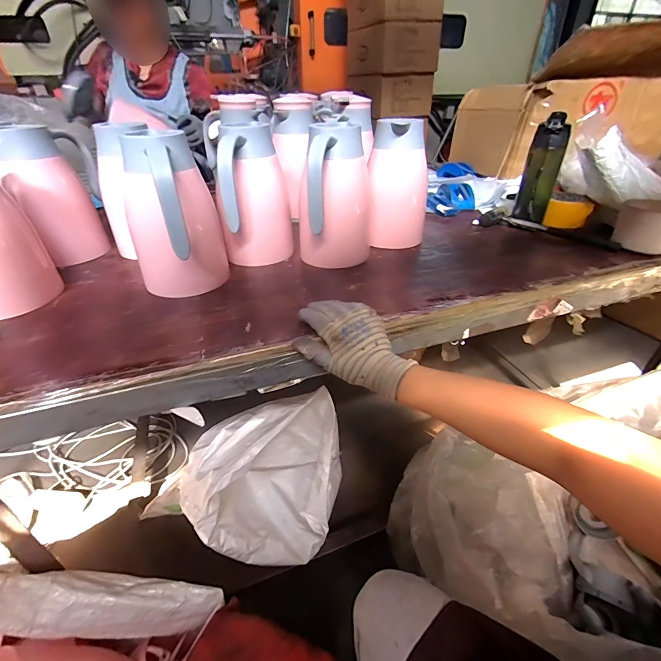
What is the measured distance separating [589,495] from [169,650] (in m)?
0.676

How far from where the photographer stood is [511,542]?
72.2cm

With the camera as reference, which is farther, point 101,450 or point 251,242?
point 101,450

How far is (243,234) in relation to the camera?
0.639 meters

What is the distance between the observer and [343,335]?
0.453 m

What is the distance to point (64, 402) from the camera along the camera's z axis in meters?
0.393

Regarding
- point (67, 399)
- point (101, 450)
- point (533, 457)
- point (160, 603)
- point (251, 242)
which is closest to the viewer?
point (533, 457)

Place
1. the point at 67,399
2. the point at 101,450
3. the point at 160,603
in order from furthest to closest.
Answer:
the point at 101,450
the point at 160,603
the point at 67,399

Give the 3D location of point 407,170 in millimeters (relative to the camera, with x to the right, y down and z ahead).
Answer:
(148, -309, 687)

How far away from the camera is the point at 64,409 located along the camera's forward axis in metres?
0.400

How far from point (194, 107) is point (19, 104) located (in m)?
0.789

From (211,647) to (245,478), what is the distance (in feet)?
1.627

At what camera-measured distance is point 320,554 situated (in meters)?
0.816

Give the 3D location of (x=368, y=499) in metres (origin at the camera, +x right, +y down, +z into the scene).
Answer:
(0.114, 0.507, 1.067)

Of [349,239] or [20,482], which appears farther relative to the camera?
[20,482]

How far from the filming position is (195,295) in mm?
572

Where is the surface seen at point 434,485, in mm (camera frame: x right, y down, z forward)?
(209, 310, 711)

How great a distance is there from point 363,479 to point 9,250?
3.234 feet

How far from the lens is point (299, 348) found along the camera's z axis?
1.505 feet

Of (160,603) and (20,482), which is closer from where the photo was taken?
(160,603)

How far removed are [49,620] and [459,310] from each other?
0.685 metres

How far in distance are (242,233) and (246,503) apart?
2.012 feet

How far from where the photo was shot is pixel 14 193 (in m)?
0.595
